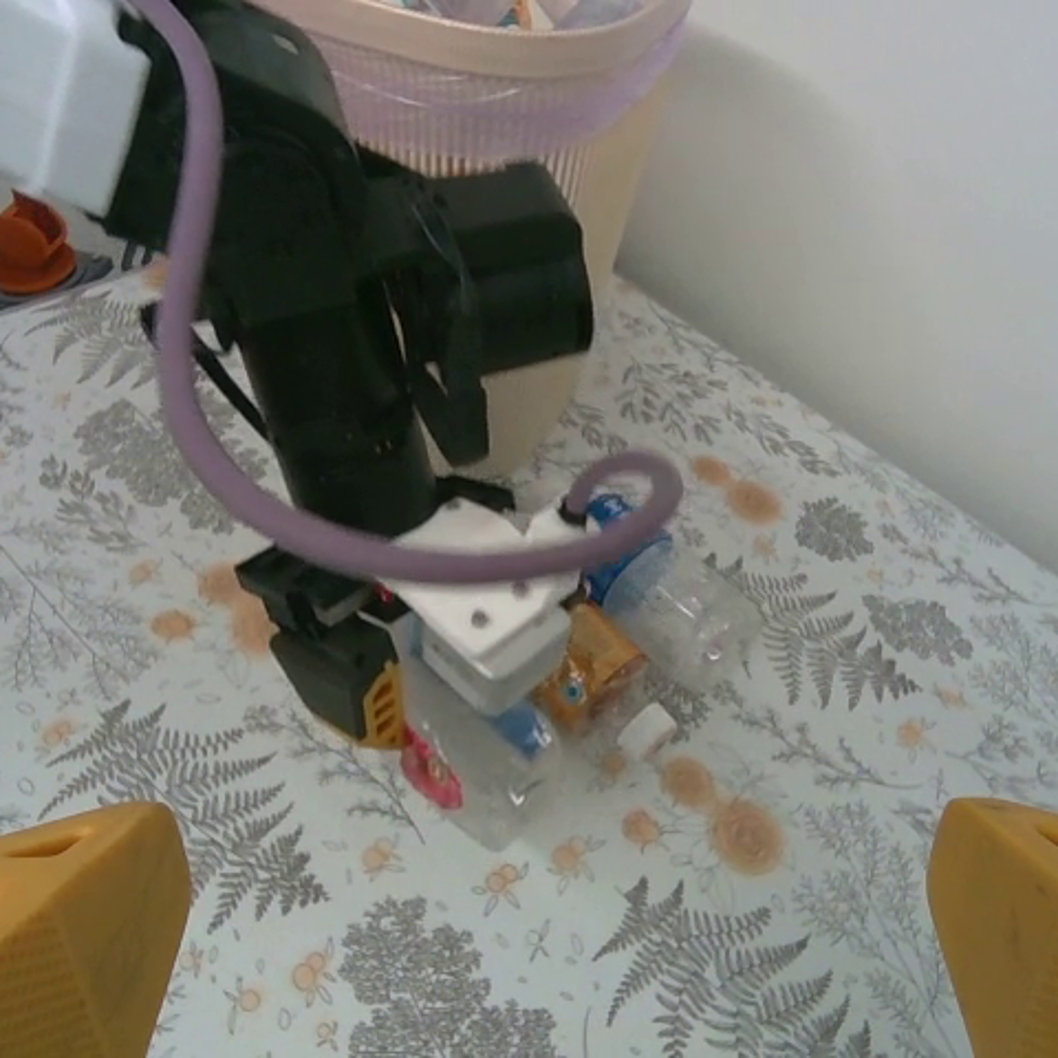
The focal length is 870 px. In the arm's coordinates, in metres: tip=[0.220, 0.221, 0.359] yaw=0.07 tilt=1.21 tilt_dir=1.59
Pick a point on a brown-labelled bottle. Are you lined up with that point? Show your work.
Brown-labelled bottle: at (596, 673)
Spot straight below the gripper: below the image
Gap right in the image ≈ 0.061 m
Gap up in the image ≈ 0.214 m
Image right, in the arm's axes = (cos(yaw), sin(yaw)) = (cos(0.07), sin(0.07)) = (0.998, 0.070)
Image up, in the arm's axes = (-sin(yaw), cos(yaw)) = (-0.070, 0.998)
Move = gap right * image right + gap up * image up = 0.061 * (0.998, 0.070) + 0.214 * (-0.070, 0.998) = (0.046, 0.218) m
Goal = tip + move = (0.220, 0.221) + (0.046, 0.218) = (0.266, 0.439) m
Length of the move = sqrt(0.046^2 + 0.218^2) = 0.223 m
Lined up (within 0.02 m)? 0.223 >= 0.02, so no
